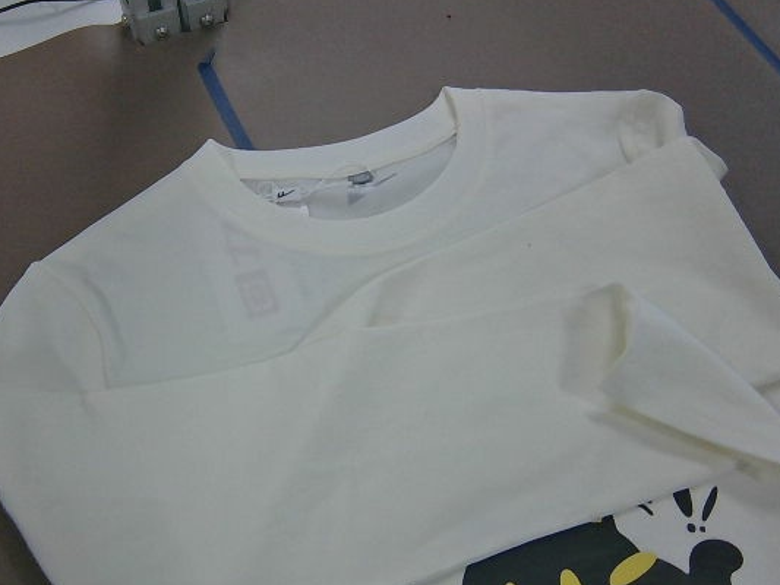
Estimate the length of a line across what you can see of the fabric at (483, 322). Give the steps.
Actual span ≈ 48.0 cm
Endpoints: (19, 527), (734, 212)
Apparent span = √((734 - 19)² + (527 - 212)²) = 781 px
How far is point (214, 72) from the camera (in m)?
0.482
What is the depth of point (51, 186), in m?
0.431
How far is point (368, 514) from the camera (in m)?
0.350
